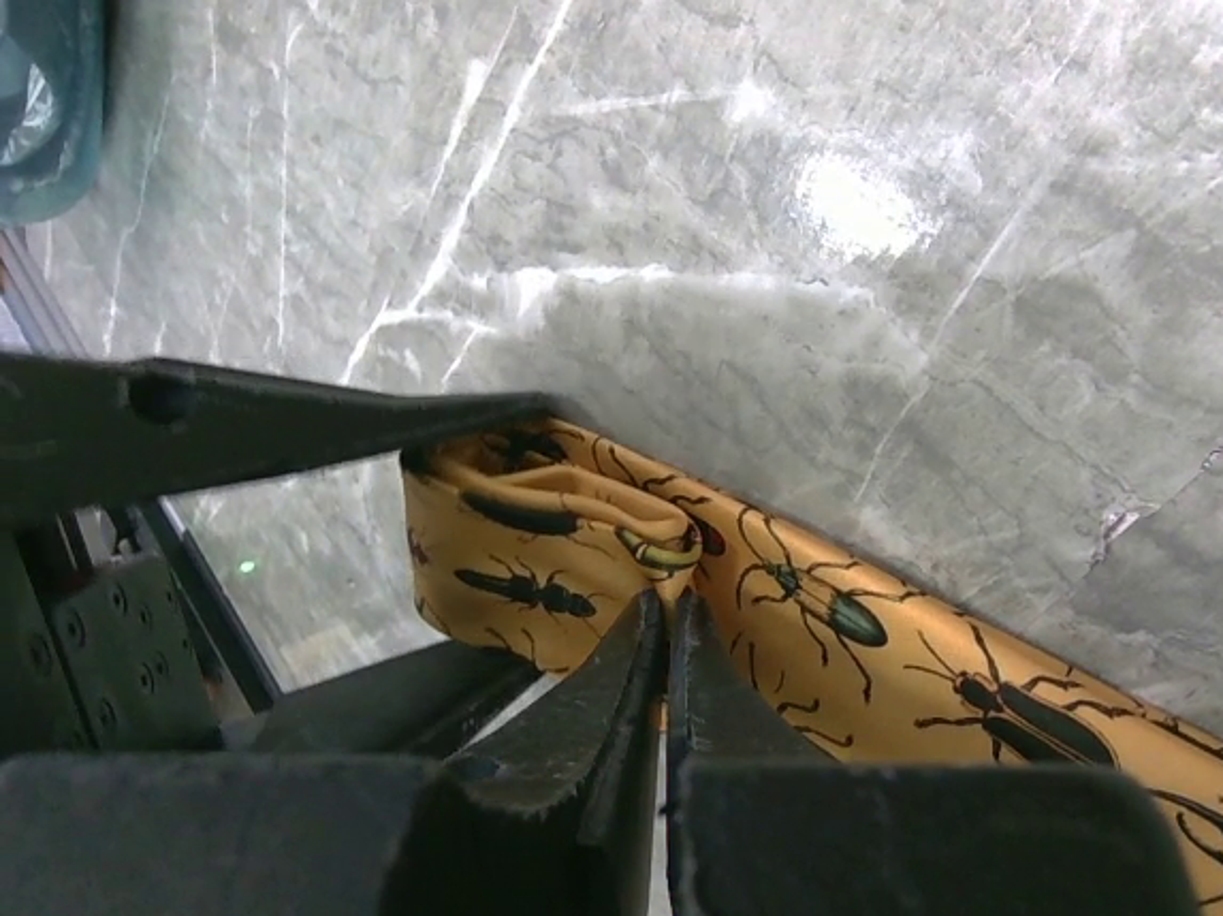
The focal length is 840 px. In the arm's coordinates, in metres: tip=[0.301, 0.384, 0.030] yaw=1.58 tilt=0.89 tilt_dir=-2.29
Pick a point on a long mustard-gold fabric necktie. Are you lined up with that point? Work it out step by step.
Long mustard-gold fabric necktie: at (543, 524)
Where the gripper would land if it went straight down: (726, 586)
Error right in the picture ≈ -0.021 m
Error up in the picture ≈ 0.014 m
Picture right, in the arm's axes = (cos(yaw), sin(yaw)) = (cos(1.58), sin(1.58)) = (-0.009, 1.000)
Picture up, in the arm's axes = (-sin(yaw), cos(yaw)) = (-1.000, -0.009)
Move = error right · picture right + error up · picture up = -0.021 · (-0.009, 1.000) + 0.014 · (-1.000, -0.009) = (-0.014, -0.021) m
New position = tip + move = (0.301, 0.384) + (-0.014, -0.021) = (0.287, 0.363) m
Distance to move = √((-0.014)² + (-0.021)²) = 0.025 m
Lined up (within 0.02 m)? 0.025 ≥ 0.02, so no
